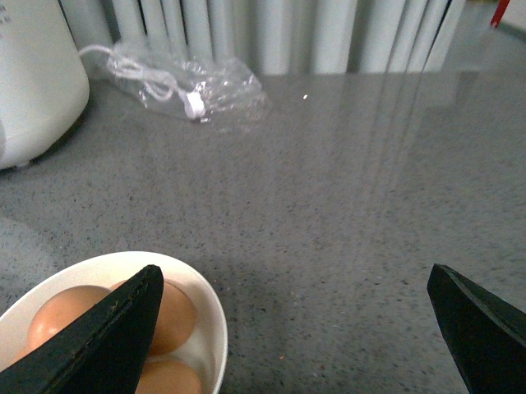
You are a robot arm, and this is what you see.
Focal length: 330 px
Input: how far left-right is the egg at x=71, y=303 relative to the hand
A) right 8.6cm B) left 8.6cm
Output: B)
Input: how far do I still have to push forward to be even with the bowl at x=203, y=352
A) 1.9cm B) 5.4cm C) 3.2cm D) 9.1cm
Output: C)
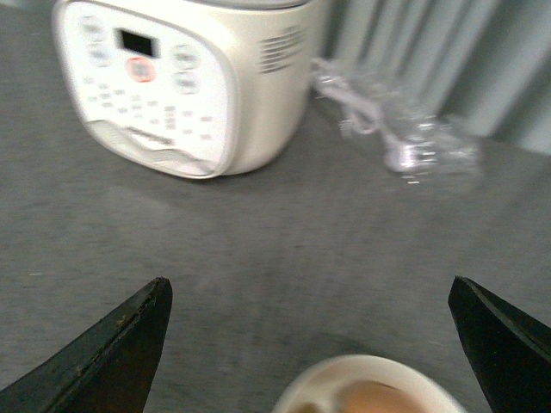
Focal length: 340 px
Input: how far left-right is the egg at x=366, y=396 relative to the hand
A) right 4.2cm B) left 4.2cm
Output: A)
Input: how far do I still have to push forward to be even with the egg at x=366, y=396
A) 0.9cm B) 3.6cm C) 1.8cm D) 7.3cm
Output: B)
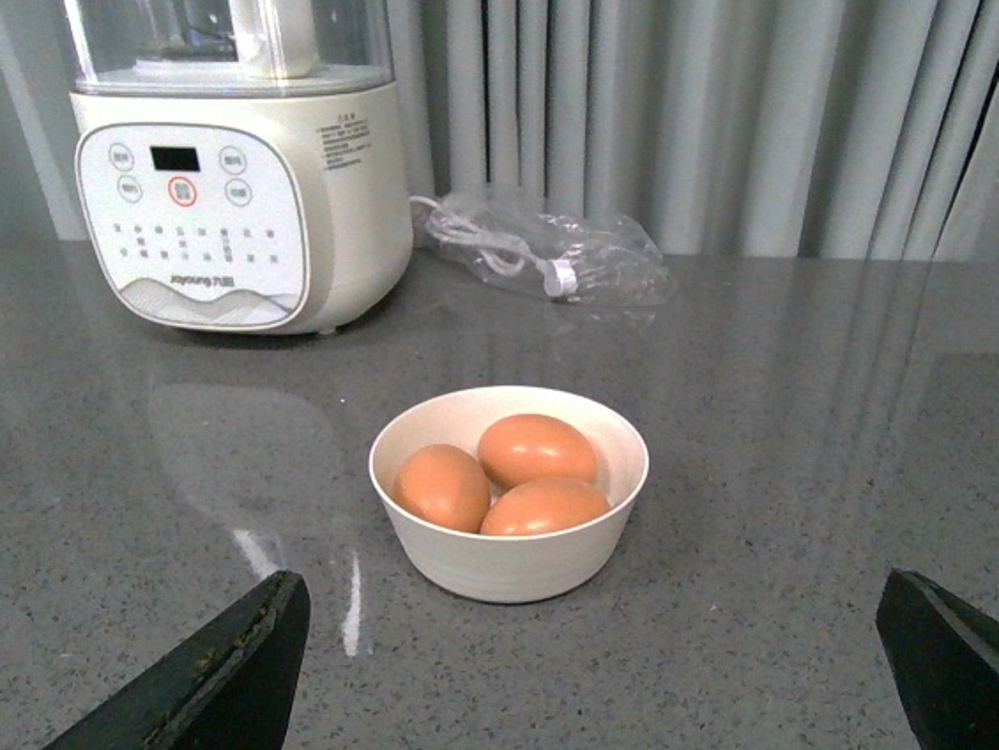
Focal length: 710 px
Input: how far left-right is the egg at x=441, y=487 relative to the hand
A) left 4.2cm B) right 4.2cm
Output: A)
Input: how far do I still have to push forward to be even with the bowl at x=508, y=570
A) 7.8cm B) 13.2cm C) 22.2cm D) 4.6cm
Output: B)
